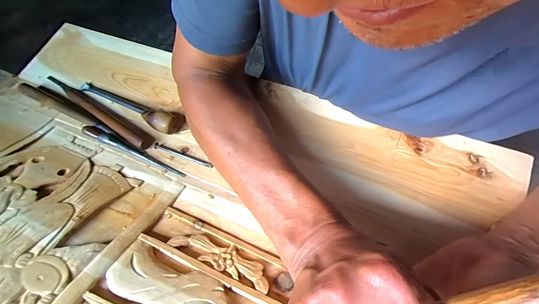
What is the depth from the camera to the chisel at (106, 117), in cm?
39.9
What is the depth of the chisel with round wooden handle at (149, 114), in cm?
39.9
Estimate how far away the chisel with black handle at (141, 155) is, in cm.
35.7
